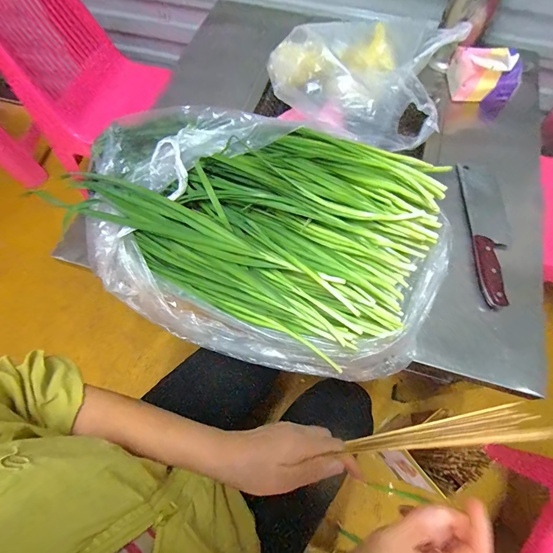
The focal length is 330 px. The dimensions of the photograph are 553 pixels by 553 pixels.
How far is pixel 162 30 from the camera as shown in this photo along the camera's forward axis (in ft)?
3.474

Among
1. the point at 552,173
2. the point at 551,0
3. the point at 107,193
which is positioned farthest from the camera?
the point at 552,173

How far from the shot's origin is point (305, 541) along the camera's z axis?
458 millimetres

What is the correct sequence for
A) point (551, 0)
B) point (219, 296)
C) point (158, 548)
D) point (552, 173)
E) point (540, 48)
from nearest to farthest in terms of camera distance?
point (158, 548) < point (219, 296) < point (551, 0) < point (540, 48) < point (552, 173)

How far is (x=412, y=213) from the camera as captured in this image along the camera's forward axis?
409 mm

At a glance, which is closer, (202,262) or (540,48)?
(202,262)

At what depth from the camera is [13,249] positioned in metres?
1.215

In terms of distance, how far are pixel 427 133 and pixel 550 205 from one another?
22.44 inches

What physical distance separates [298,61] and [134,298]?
0.505m

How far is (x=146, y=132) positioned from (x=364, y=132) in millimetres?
390

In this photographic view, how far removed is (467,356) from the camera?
494mm

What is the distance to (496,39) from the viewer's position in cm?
78.8

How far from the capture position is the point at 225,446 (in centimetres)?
30.8

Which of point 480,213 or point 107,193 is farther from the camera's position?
point 480,213

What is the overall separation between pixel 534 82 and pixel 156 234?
82.0 cm

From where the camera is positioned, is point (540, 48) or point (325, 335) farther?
point (540, 48)

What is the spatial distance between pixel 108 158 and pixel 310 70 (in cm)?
38.4

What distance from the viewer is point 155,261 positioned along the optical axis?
0.465m

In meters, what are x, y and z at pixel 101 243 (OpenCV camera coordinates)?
(-0.242, -0.045, 0.455)

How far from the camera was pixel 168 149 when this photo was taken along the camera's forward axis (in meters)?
0.482

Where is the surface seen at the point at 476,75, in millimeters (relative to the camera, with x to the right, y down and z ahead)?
(387, -388, 638)

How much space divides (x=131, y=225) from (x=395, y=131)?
486 mm

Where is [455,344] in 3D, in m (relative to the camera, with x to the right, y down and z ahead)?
(0.281, 0.107, 0.504)
